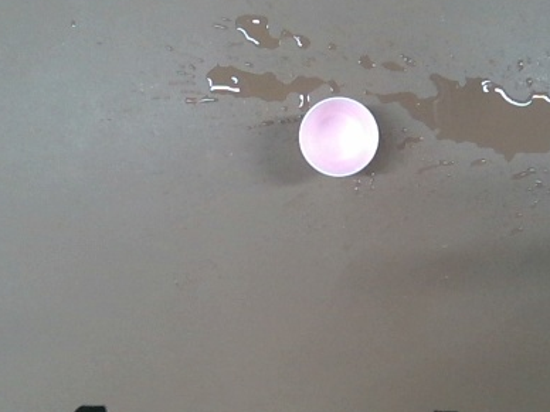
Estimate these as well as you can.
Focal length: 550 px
From the viewpoint of this photo, pixel (522, 272) is 62.4 cm away.
The z-distance from the camera to pixel (330, 213) is 62.8 cm.
In this image, the depth of pixel (486, 20) is roughly 59.2 cm.
Pixel (176, 153) is at a depth of 63.0 cm.
The image puts pixel (260, 64) at a depth of 61.2 cm.
